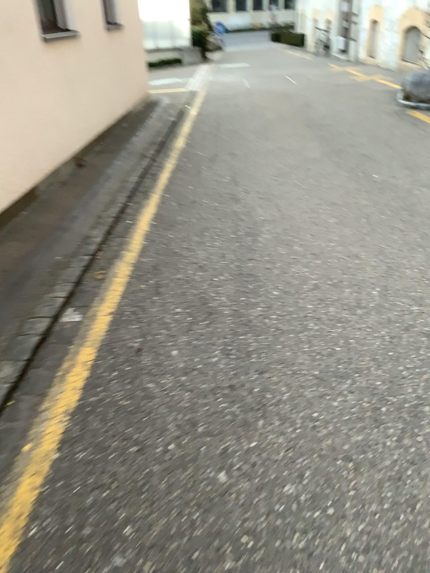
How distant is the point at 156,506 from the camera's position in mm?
1444

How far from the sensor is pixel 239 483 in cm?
149

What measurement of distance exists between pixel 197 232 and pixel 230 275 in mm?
735

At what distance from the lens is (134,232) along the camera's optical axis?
3514 millimetres

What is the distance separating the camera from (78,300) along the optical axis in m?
2.64

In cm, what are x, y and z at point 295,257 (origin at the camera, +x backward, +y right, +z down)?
(-294, 50, -14)

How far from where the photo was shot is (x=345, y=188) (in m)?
4.08

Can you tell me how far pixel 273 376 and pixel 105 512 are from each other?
2.70 feet

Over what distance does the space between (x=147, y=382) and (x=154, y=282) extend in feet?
3.02

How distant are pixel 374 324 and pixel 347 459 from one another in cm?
83

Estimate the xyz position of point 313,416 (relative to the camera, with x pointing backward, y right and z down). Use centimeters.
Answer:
(-173, 36, 49)

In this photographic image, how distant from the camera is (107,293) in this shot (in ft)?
8.89

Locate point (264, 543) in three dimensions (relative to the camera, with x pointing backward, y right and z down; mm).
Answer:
(-1311, 138, 724)

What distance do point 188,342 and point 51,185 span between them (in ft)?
9.01

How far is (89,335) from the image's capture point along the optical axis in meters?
2.31

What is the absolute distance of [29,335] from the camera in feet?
7.46

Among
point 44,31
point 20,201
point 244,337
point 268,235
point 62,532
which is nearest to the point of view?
point 62,532

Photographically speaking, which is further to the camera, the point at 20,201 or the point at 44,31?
the point at 44,31

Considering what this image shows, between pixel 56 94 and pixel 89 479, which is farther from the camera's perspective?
pixel 56 94

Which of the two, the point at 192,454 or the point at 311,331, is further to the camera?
the point at 311,331

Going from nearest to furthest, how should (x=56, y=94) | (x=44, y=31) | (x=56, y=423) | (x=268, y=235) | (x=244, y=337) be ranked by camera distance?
(x=56, y=423)
(x=244, y=337)
(x=268, y=235)
(x=44, y=31)
(x=56, y=94)

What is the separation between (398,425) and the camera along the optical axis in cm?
164

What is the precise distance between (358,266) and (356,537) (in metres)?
1.72
